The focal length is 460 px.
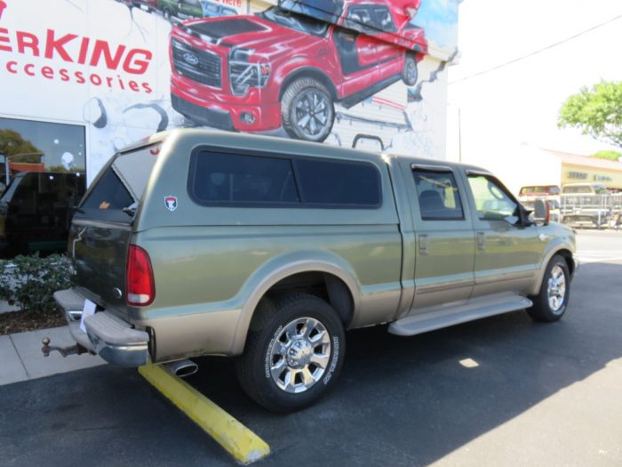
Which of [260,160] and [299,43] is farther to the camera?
[299,43]

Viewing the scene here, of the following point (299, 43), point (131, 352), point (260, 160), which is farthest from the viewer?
point (299, 43)

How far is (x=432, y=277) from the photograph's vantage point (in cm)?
411

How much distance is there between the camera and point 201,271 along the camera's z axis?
9.21ft

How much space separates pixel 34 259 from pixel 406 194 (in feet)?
13.9

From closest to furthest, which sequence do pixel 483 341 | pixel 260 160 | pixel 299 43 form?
pixel 260 160, pixel 483 341, pixel 299 43

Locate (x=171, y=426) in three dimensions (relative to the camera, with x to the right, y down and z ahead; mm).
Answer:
(-938, 1292, 3102)

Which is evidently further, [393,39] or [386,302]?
[393,39]

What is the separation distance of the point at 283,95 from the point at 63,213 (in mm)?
4363

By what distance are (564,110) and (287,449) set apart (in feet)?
125

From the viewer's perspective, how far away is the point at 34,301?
17.1ft

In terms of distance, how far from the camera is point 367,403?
11.3 ft

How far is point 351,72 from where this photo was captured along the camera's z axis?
984 centimetres

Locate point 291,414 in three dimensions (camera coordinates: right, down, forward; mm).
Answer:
(-141, 1281, 3271)

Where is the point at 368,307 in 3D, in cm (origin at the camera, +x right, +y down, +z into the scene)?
(46, 59, 368)

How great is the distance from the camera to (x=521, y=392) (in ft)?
11.9

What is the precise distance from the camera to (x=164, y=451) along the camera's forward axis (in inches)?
111

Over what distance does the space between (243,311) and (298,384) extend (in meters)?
0.78

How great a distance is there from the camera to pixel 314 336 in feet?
11.2

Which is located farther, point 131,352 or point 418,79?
point 418,79

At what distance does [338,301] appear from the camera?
3598mm

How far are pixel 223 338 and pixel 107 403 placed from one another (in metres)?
1.27

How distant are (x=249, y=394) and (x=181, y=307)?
83 centimetres
